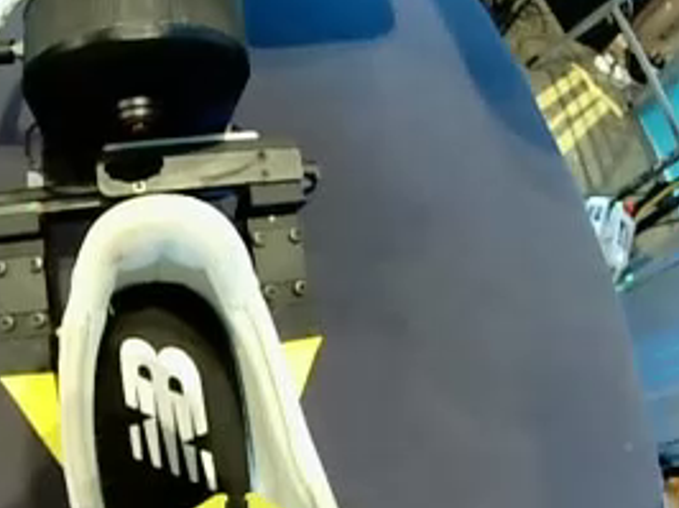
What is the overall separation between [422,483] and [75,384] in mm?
184

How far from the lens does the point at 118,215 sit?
0.411 feet

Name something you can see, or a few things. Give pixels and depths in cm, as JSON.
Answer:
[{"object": "insole", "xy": [172, 412], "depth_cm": 18.5}]

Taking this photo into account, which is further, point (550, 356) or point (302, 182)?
point (550, 356)

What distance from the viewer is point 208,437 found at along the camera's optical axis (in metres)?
0.187

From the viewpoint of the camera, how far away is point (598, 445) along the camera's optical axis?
0.308m

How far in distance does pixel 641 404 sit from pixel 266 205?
0.313 meters

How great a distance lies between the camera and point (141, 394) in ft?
0.600

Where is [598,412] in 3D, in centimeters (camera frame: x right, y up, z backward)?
(17.5, -9.9, -31.8)

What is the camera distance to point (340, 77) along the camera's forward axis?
13.61 inches

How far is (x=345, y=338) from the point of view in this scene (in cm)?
26.8

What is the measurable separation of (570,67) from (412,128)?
2056mm

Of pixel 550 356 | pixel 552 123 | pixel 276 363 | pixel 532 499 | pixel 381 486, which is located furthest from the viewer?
pixel 552 123

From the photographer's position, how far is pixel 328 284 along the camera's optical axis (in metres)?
0.277

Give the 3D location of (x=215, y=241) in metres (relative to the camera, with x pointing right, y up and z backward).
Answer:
(-0.032, 0.003, -0.138)

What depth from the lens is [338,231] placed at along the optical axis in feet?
0.962

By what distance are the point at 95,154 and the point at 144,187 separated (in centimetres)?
2.2

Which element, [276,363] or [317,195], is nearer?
[276,363]
